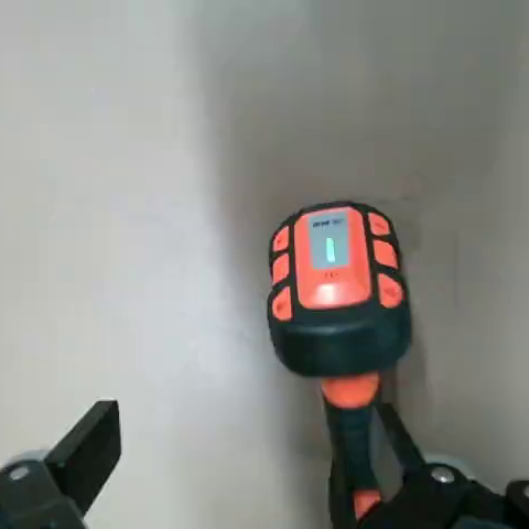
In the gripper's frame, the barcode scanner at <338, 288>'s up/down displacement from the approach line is 3.8 cm up.
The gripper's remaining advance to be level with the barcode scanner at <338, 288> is 4.2 cm.
